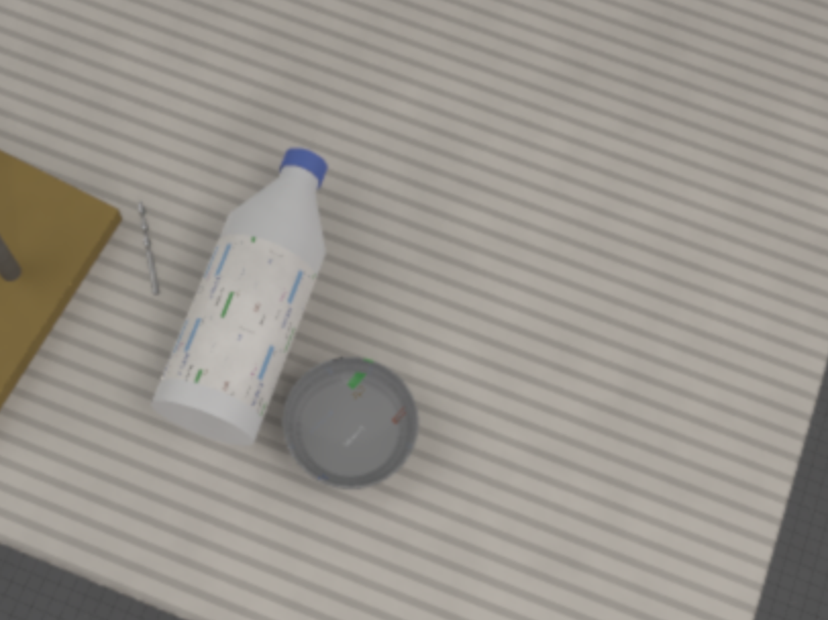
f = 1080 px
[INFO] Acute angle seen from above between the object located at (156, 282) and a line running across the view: 77 deg
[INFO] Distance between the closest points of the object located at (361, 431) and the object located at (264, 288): 1 cm
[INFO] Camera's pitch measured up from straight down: 22 deg
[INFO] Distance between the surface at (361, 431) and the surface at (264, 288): 11 cm
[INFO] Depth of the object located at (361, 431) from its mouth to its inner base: 2 cm
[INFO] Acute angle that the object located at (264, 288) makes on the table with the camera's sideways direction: 72 deg
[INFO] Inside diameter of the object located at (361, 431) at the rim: 8 cm
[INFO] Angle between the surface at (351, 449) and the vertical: 90 deg
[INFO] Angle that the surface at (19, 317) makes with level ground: 0 deg
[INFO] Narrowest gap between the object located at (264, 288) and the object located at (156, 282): 4 cm
